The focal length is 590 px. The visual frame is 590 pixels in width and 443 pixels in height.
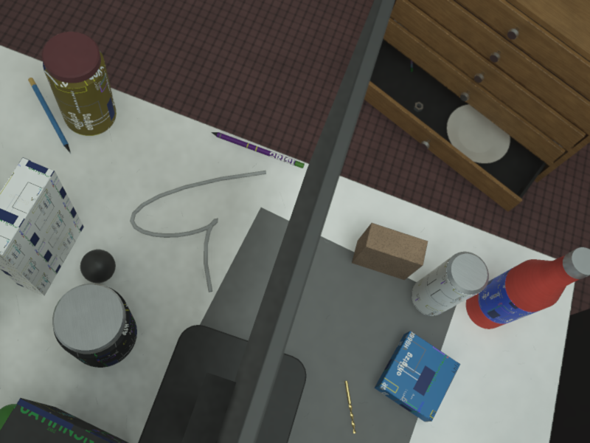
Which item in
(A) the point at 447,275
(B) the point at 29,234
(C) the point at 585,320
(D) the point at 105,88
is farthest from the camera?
(C) the point at 585,320

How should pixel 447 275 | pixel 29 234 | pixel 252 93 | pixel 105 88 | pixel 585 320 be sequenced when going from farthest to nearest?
pixel 252 93 → pixel 585 320 → pixel 105 88 → pixel 447 275 → pixel 29 234

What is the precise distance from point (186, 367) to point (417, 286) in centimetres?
32.1

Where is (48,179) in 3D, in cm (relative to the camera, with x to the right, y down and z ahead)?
(-25.8, -4.4, 62.0)

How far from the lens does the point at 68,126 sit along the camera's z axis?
0.825 metres

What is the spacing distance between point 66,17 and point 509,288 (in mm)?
1626

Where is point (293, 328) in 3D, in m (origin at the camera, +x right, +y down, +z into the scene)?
(-0.001, 0.140, 0.783)

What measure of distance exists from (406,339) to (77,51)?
54.4 centimetres

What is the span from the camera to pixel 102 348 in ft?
2.073

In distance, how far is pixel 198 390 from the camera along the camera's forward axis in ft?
2.390

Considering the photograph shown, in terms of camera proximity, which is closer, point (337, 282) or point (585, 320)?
point (337, 282)

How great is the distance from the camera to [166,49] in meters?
1.836

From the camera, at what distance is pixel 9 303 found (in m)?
0.740

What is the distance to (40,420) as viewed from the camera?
0.560 m

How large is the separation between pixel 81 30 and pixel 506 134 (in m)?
1.354

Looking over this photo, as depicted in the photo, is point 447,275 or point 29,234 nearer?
point 29,234

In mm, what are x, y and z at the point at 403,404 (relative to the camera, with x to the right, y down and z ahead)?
(138, 234, 758)

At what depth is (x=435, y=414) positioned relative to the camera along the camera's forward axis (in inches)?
29.37

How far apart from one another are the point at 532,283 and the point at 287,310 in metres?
0.498

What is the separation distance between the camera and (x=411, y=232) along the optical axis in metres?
0.859

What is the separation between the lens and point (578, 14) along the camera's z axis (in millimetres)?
1471

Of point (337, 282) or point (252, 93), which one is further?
point (252, 93)

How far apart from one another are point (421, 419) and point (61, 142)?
61.1 cm
